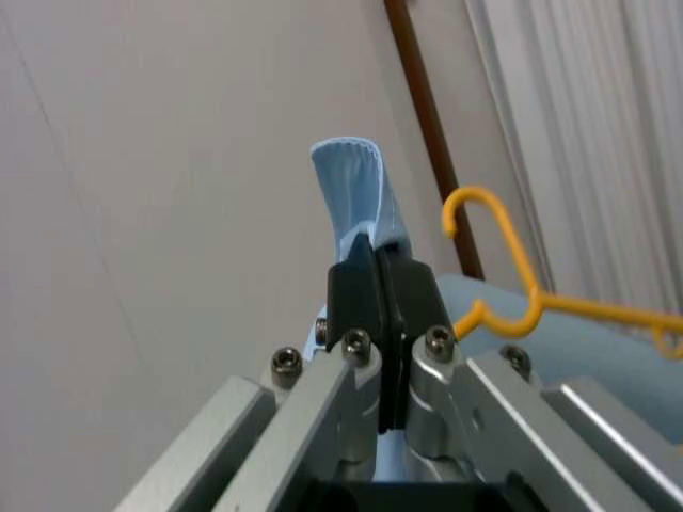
Quick one: pixel x=459, y=30 nearer the lens than pixel x=96, y=133? Answer yes or no. No.
camera to pixel x=334, y=92 distance pls The estimated depth of pixel x=334, y=92 from the camera is 794 mm.
For this image, determine the depth of pixel x=272, y=268. The camera is separated from pixel x=272, y=268 by 677 mm.
Which is the more distant of pixel x=582, y=259 and pixel x=549, y=44? As for pixel x=582, y=259 and pixel x=549, y=44, the farther away is pixel x=582, y=259.
How far is pixel x=549, y=44 to pixel x=272, y=268? Straight-line distance, pixel x=549, y=44 to pixel x=272, y=268: 857 mm.
What is the true 3D distance from pixel x=334, y=92 to pixel x=459, y=30? A string stretched from pixel x=334, y=92 to pixel x=459, y=30 would measure 520 mm.
